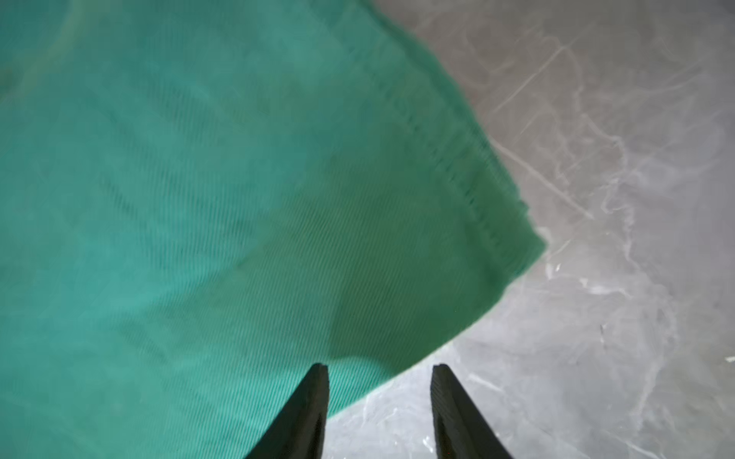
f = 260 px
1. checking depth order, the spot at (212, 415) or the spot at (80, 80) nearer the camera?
the spot at (80, 80)
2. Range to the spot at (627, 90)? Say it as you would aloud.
five inches
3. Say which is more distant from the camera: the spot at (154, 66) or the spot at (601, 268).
the spot at (601, 268)
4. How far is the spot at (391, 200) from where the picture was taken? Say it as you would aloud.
five inches
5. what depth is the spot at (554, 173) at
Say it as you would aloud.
five inches
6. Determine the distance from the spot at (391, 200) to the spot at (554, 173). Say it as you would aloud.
three inches
